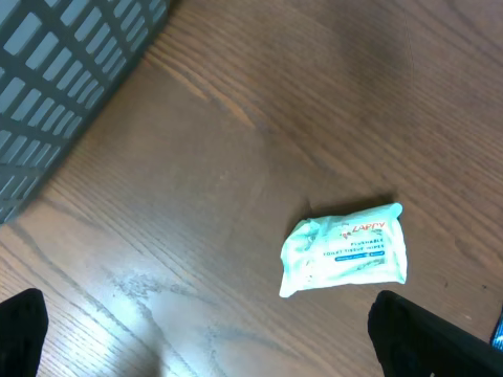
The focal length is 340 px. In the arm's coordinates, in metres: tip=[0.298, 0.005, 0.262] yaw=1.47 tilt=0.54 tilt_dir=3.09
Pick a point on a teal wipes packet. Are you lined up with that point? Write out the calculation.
Teal wipes packet: at (342, 249)
Where the gripper would land: (211, 242)
Gap right in the image ≈ 0.130 m
Gap up in the image ≈ -0.005 m
Image right, in the arm's axes = (cos(yaw), sin(yaw)) = (cos(1.47), sin(1.47)) = (0.101, 0.995)
Image up, in the arm's axes = (-sin(yaw), cos(yaw)) = (-0.995, 0.101)
Move = gap right × image right + gap up × image up = 0.130 × (0.101, 0.995) + (-0.005) × (-0.995, 0.101) = (0.018, 0.129) m
Target = tip + move = (0.298, 0.005) + (0.018, 0.129) = (0.316, 0.134) m
Distance to move = √(0.018² + 0.129²) = 0.130 m
Lined up (within 0.02 m)? 0.130 ≥ 0.02, so no
